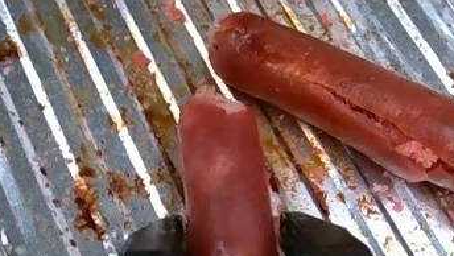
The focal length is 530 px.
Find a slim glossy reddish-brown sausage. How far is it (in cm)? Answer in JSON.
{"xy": [429, 136], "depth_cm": 10.4}
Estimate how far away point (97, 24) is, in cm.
11.9
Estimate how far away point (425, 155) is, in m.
0.105
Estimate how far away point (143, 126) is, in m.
0.113
